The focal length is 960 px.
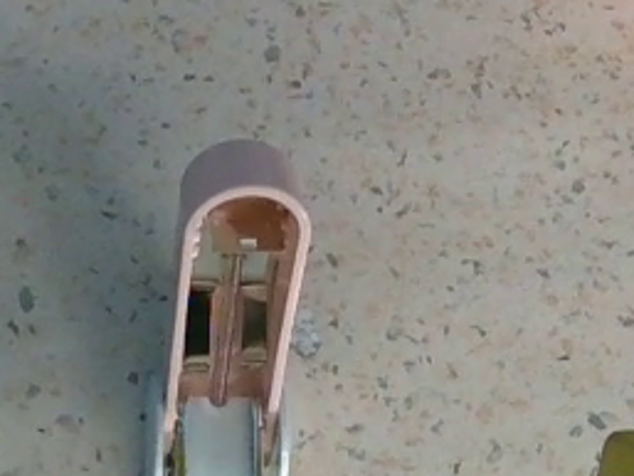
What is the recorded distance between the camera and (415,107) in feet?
0.811

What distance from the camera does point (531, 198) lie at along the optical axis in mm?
249

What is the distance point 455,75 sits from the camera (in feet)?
0.827

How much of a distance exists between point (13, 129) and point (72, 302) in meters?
0.043

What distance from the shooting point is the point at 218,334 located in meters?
0.185

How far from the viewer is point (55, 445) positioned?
0.208 m

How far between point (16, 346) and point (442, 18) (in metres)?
0.137

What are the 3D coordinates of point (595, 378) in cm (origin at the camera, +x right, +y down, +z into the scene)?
(6.7, 3.3, 24.2)

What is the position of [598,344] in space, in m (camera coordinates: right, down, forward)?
(0.068, 0.025, 0.244)

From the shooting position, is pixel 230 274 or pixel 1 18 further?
pixel 1 18

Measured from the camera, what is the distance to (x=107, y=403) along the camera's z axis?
0.698 ft

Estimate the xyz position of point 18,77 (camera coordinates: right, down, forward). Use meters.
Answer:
(-0.072, -0.038, 0.224)

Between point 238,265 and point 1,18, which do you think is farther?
point 1,18

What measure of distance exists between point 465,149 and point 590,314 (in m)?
0.051

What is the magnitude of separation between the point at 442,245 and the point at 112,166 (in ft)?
0.271

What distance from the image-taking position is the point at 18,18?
227mm

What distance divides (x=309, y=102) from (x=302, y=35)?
0.018m

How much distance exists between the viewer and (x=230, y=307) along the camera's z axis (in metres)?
0.181

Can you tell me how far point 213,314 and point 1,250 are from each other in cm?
6.3

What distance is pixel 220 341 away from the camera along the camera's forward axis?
0.186 metres

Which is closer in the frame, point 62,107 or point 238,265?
point 238,265
